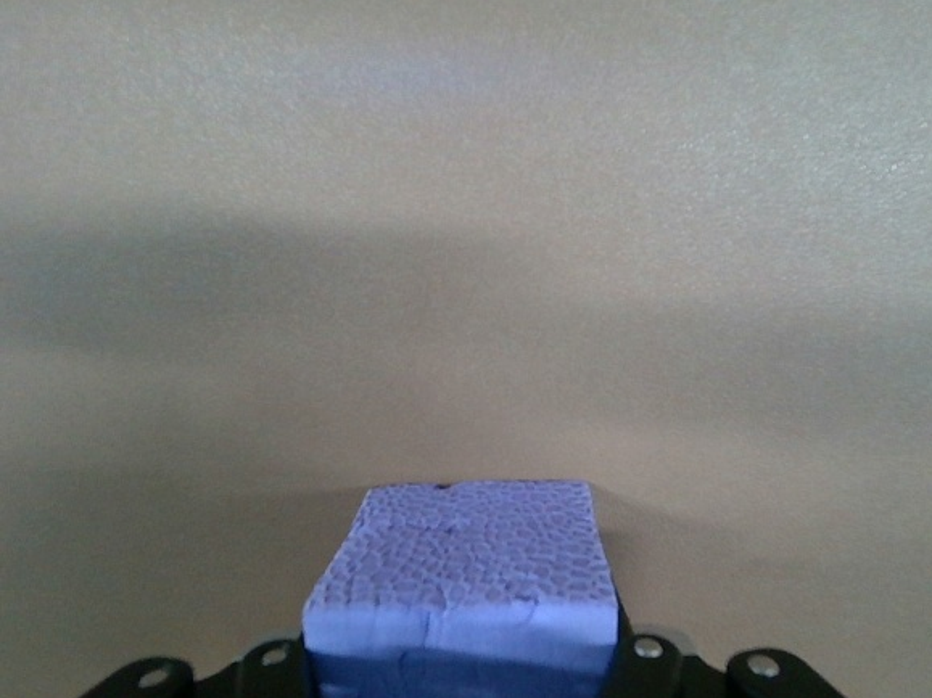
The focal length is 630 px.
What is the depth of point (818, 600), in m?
0.17
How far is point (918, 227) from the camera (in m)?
0.15
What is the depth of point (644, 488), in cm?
16.5
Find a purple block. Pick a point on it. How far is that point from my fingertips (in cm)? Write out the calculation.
Where the fingertips would meet: at (477, 587), depth: about 16.4 cm
Purple block: at (462, 608), depth: about 10.6 cm
Forward = object depth - fingertip depth = 10.6 - 16.4 = -5.8 cm
Right of the fingertips: about 0.1 cm
Down from the fingertips: about -1.7 cm
Straight-line distance = sqrt(forward^2 + right^2 + down^2) = sqrt((-5.8)^2 + 0.1^2 + (-1.7)^2) = 6.0 cm
